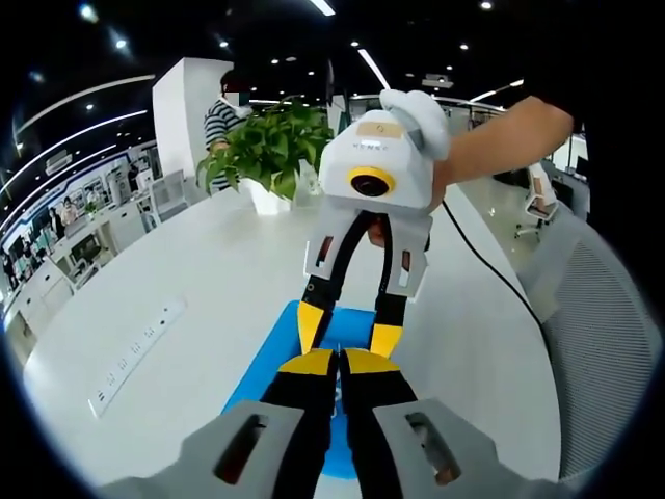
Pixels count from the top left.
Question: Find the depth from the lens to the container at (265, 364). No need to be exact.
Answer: Measured from the camera, the container at (265, 364) is 19 cm away.

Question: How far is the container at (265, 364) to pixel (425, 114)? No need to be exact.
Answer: As the crow flies, the container at (265, 364) to pixel (425, 114) is 25 cm.

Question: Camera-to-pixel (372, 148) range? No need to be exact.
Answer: The distance from the camera to pixel (372, 148) is 11 cm.

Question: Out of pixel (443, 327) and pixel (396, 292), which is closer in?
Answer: Of pixel (443, 327) and pixel (396, 292), the lower depth value goes to pixel (396, 292).

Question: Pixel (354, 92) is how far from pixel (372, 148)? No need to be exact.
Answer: Pixel (372, 148) and pixel (354, 92) are 621 cm apart.

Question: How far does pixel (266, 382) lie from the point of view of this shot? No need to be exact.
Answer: Pixel (266, 382) lies at roughly 19 cm from the camera.

